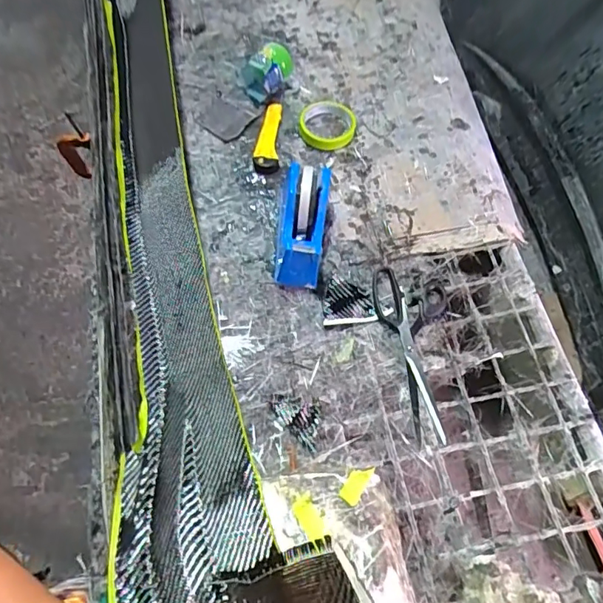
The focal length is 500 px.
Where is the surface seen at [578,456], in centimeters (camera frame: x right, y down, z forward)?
(33.9, 18.9, 61.2)

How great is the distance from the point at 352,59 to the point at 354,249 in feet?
1.323

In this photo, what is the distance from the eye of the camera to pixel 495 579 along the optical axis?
49.8 centimetres

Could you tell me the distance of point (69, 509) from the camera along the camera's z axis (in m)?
1.329

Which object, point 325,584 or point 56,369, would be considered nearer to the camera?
point 325,584

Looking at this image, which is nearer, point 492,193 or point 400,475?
point 400,475

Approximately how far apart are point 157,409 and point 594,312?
4.130 feet

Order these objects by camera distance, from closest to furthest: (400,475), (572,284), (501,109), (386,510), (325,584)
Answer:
(325,584) < (386,510) < (400,475) < (572,284) < (501,109)

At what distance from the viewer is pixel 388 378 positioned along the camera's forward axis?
2.136ft

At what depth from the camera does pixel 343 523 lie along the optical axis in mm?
464

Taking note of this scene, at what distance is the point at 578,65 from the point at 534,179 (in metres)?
0.323

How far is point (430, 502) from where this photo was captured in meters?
0.582

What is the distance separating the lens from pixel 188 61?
2.885 ft

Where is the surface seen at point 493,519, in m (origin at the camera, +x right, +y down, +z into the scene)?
(0.219, 0.248, 0.572)

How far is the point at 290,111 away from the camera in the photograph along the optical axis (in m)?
0.861

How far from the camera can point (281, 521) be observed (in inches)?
18.15

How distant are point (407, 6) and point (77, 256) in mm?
1196

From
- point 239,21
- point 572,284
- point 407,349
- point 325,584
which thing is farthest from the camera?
point 572,284

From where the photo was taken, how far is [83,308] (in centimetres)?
153.0

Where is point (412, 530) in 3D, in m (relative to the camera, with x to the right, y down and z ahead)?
(0.124, 0.256, 0.560)

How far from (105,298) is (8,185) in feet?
4.726

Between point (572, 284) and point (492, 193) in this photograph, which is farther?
point (572, 284)

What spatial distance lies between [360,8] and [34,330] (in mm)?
1257
